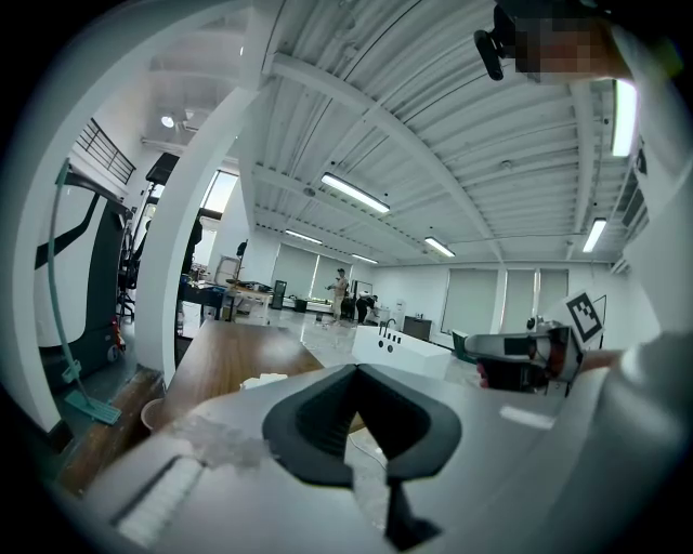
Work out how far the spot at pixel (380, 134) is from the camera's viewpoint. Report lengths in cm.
150.3 centimeters
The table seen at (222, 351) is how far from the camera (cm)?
59.2 centimeters
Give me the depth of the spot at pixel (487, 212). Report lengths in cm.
222.0 centimeters
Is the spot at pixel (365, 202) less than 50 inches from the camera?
no
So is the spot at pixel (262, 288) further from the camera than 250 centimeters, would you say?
yes
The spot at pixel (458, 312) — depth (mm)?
4243 millimeters
